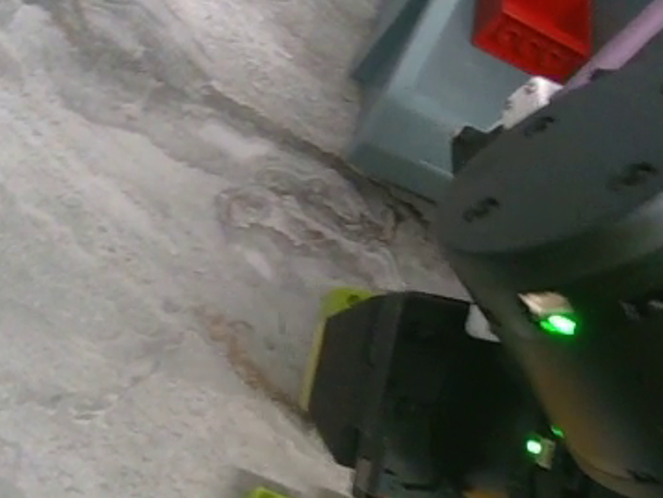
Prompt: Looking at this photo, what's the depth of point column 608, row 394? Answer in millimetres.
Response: 122

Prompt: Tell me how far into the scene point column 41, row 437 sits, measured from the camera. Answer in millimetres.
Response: 270

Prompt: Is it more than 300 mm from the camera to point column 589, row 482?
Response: No

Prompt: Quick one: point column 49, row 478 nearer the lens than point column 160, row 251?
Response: Yes

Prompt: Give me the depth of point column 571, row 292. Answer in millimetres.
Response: 113

